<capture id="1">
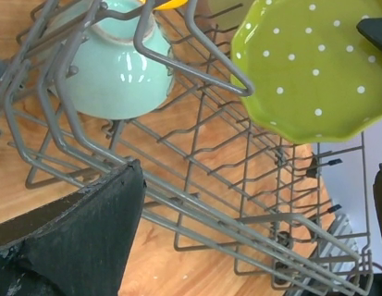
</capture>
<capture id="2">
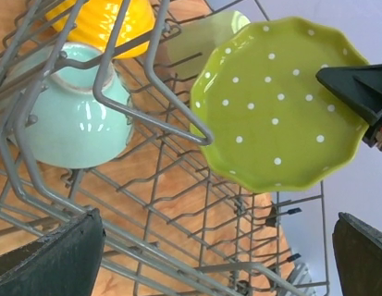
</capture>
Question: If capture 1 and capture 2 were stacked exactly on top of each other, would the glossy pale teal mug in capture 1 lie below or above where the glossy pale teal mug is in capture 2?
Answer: above

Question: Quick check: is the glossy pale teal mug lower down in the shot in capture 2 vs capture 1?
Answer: yes

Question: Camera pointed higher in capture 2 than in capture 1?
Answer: yes

